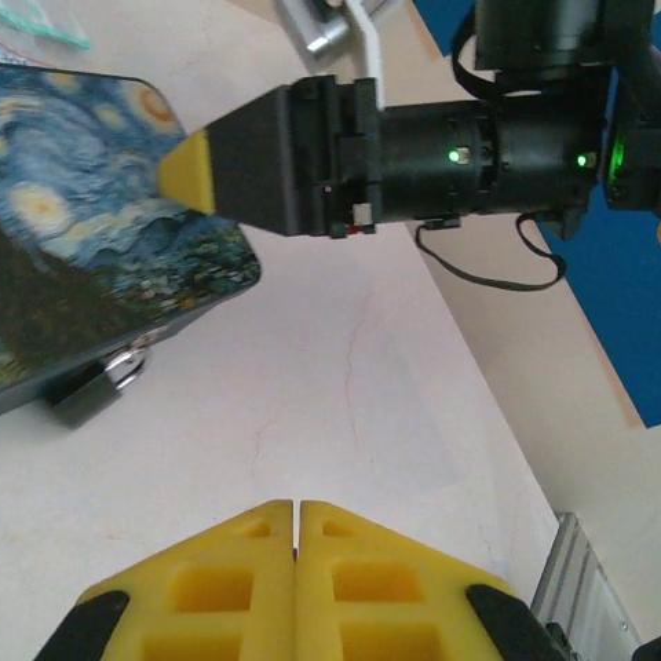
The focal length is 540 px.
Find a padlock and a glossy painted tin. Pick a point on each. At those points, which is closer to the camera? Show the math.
Padlock: at (102, 390), depth ~ 25.4 cm
Glossy painted tin: at (0, 234), depth ~ 19.2 cm
Comparison: 19.2 < 25.4
Closer to the camera: glossy painted tin
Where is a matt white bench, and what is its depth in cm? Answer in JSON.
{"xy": [398, 415], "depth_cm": 48.6}
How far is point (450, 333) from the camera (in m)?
0.655
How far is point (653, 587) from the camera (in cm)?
66.4
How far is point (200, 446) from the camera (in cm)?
31.3
